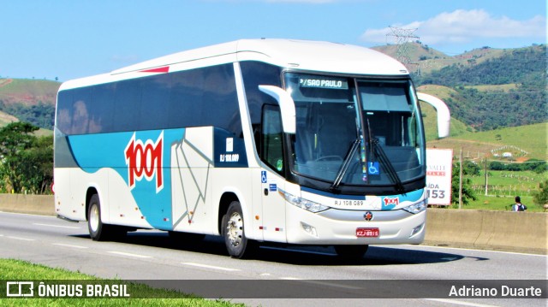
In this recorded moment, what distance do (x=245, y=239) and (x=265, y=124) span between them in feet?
6.90

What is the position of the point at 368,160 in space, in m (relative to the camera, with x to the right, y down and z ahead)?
(1.51, 0.11, 15.95)

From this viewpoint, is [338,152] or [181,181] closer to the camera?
[338,152]

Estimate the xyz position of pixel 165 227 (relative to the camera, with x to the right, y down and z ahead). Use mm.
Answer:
(-2232, 1535, 20562)

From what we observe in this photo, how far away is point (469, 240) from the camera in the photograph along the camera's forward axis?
21.0 meters

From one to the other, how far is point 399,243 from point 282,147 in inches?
97.7

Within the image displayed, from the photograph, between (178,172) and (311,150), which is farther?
(178,172)

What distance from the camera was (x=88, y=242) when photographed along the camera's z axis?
75.4 ft

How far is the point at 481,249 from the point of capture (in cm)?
2059

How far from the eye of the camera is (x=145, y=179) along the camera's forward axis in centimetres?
2142

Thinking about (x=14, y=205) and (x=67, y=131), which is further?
(x=14, y=205)

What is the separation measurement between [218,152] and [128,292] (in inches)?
271

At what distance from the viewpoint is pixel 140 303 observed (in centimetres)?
1052

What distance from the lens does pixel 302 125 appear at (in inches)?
626

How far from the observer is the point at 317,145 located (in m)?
15.8

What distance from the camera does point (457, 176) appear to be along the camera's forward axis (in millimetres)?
79750

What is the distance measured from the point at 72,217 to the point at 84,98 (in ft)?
10.1

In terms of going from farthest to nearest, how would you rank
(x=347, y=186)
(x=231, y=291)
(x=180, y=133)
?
(x=180, y=133) > (x=347, y=186) > (x=231, y=291)

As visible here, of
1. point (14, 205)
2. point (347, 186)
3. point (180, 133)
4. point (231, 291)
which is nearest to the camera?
point (231, 291)

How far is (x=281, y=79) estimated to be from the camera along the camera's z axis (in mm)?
16141

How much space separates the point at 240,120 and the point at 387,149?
2726 millimetres

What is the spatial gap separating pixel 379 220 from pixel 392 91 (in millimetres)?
2240

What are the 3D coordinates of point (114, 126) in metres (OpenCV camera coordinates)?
(-3.63, -0.62, 22.69)
